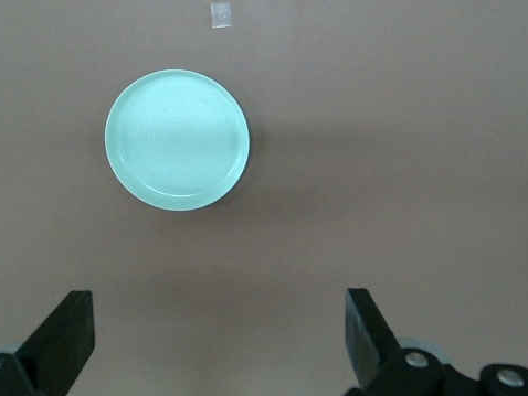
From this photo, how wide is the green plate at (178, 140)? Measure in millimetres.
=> About 185 mm
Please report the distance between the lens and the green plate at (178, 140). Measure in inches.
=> About 22.1 in
